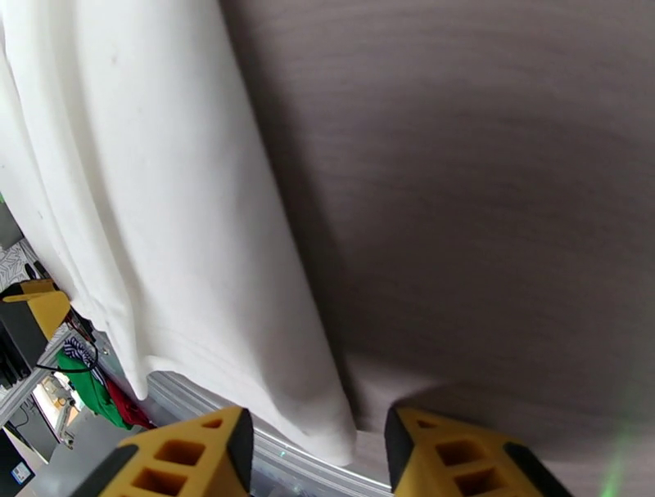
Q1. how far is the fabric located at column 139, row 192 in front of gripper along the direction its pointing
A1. 20 millimeters

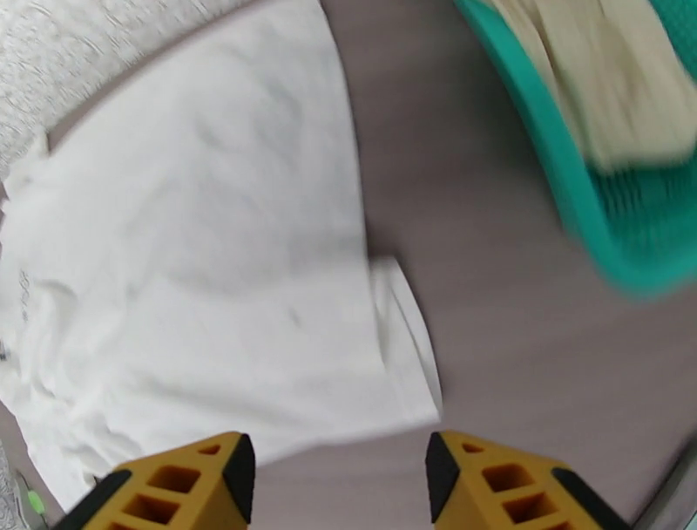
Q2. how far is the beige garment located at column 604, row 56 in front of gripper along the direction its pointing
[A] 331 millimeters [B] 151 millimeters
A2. [B] 151 millimeters

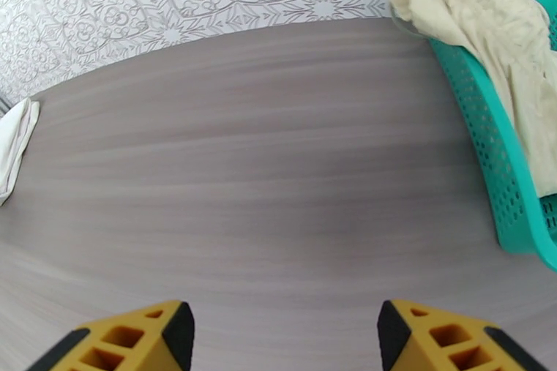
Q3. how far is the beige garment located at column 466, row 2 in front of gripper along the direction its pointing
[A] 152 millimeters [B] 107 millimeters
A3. [A] 152 millimeters

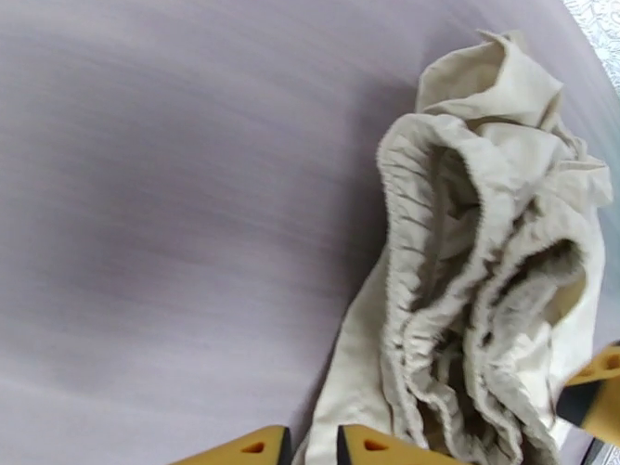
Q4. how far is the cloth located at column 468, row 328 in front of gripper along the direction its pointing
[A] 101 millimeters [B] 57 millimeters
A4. [B] 57 millimeters

